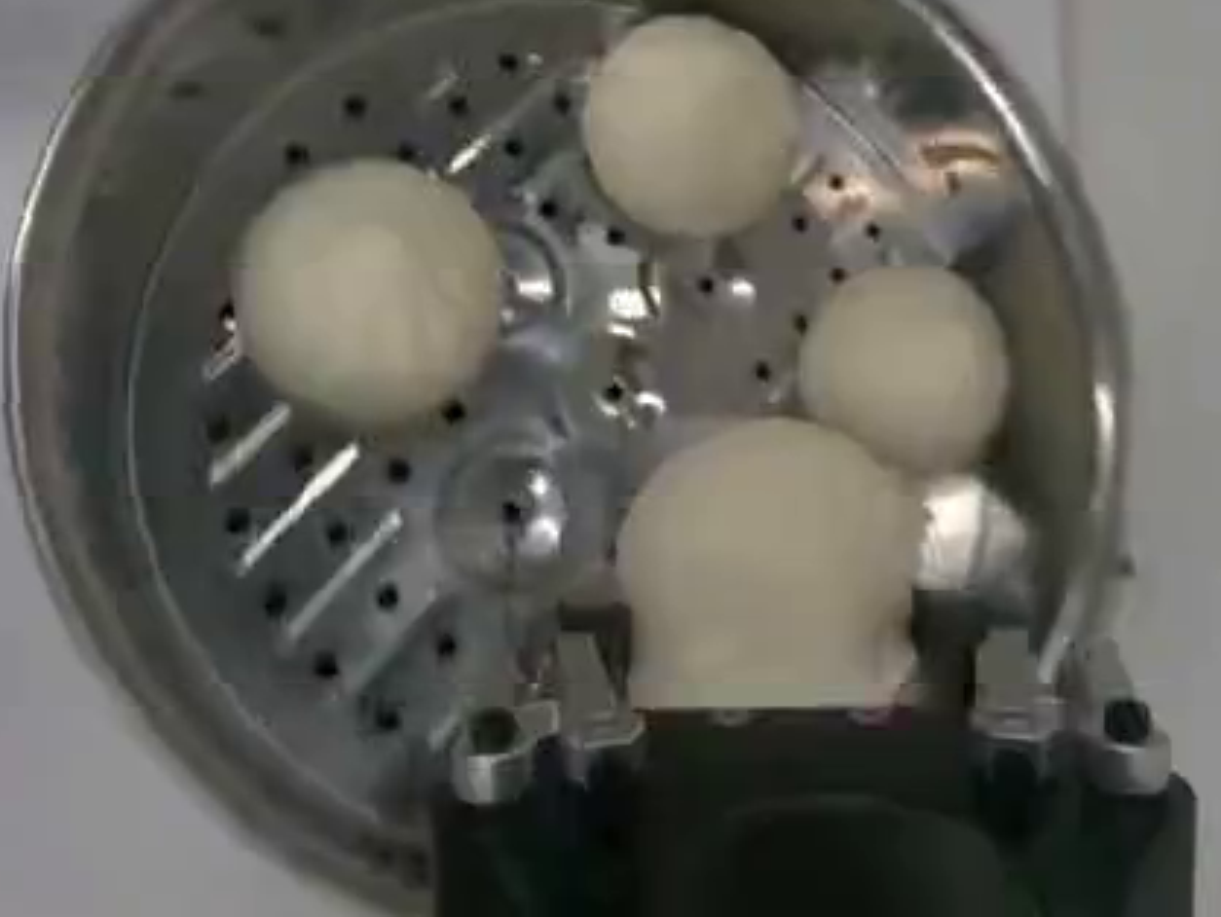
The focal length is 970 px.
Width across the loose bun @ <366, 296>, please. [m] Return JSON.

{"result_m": 0.072}

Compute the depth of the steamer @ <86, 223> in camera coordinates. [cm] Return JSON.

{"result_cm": 22.0}

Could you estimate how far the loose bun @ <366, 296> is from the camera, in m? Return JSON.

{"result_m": 0.258}

